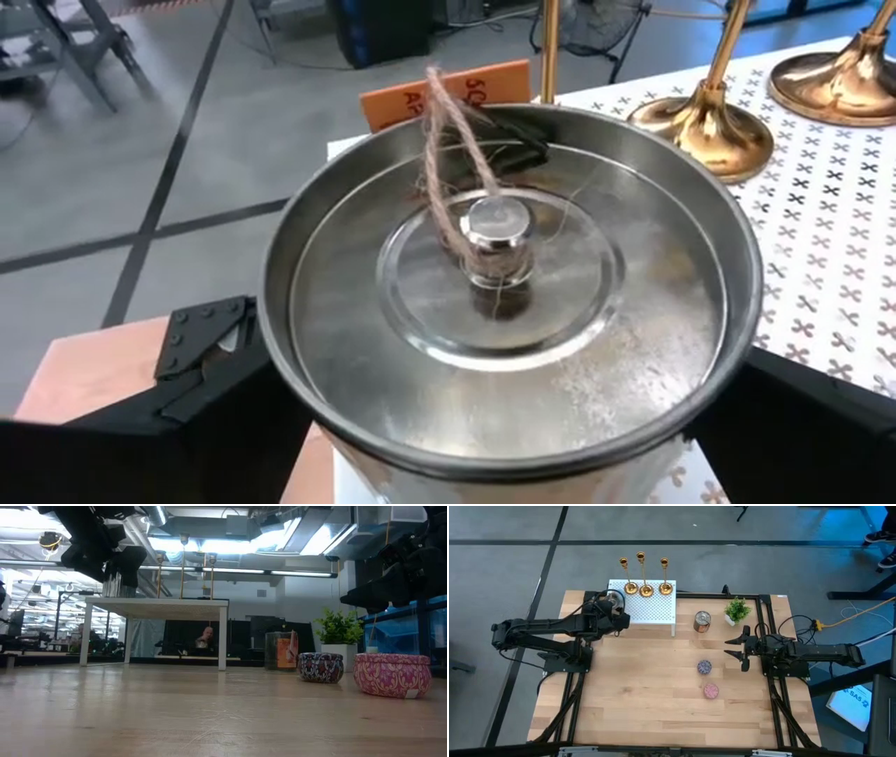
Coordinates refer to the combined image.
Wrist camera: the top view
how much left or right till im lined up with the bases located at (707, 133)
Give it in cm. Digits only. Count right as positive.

11

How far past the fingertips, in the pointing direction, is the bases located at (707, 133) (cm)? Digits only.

11

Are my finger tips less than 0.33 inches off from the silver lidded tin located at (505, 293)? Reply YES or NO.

NO.

